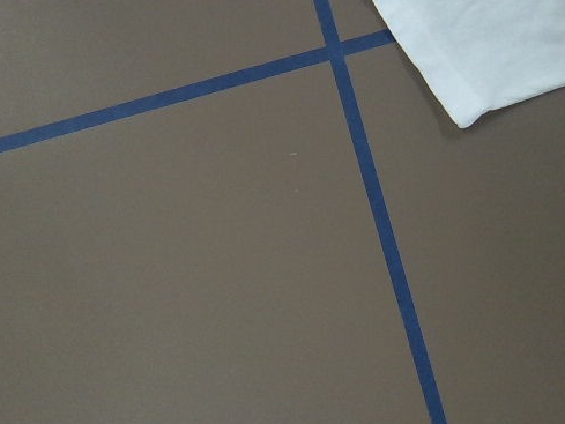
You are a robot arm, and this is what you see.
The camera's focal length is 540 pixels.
the cuff located at (x=426, y=49) depth value (centimetres): 35.8
pixel (x=218, y=58) to the cuff located at (x=426, y=49) dist (centimetres): 14.1
pixel (x=87, y=343) distance from viewpoint (centimetres): 36.9
depth at pixel (x=528, y=32) (centimetres): 35.5
